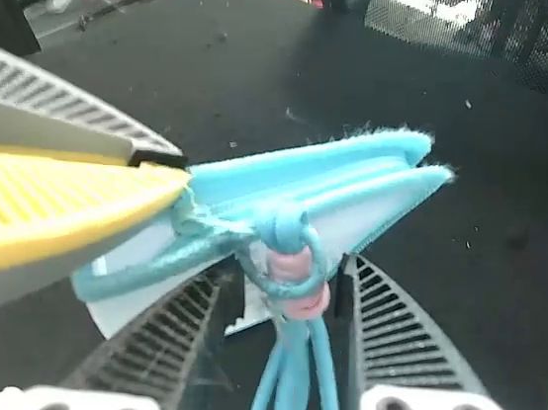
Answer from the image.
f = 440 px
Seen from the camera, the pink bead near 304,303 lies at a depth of 13.2 centimetres.
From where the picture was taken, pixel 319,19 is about 51.1 centimetres away.
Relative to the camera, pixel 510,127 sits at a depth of 38.5 centimetres.
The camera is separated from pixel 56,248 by 8.6 centimetres.
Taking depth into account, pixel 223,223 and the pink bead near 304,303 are 3.4 centimetres apart.
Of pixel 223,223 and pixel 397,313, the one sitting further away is pixel 223,223.
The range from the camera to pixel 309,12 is 52.2 centimetres.
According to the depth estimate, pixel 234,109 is 43.6 centimetres from the camera.
